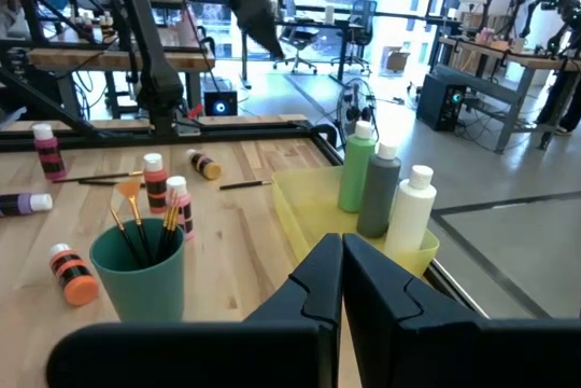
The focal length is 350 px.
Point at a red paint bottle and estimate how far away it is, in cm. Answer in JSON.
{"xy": [153, 171], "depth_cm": 55.4}
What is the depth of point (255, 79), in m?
4.489
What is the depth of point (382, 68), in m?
5.276
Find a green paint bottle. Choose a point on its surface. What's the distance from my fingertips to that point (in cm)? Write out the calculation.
Where the fingertips would meet: at (349, 249), depth ≈ 10.9 cm
Green paint bottle: at (362, 143), depth ≈ 58.2 cm
Ahead = object depth - fingertip depth = 58.2 - 10.9 = 47.3 cm
Right of the fingertips ≈ 6.6 cm
Down from the fingertips ≈ -9.5 cm
Total distance = √(ahead² + right² + down²) = √(47.3² + 6.6² + (-9.5)²) = 48.7 cm
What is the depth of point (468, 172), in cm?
280.1
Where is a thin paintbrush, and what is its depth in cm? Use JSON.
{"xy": [119, 225], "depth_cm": 35.9}
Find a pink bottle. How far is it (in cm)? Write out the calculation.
Location: (45, 140)
Edge pixels: (41, 124), (56, 179)
Size in pixels = √((56 - 41)² + (179 - 124)²) = 57 px
Actual size ≈ 10.2 cm
Depth = focal length × actual size / size in pixels = 350 × 10.2 / 57 = 62.6 cm
